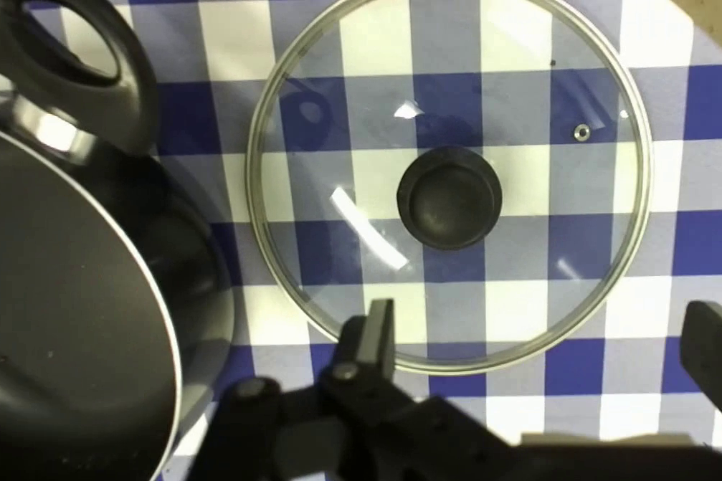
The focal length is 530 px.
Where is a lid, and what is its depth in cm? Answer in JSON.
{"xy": [450, 197], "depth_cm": 27.2}
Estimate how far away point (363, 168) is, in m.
0.32
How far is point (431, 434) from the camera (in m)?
0.09
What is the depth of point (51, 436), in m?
0.37
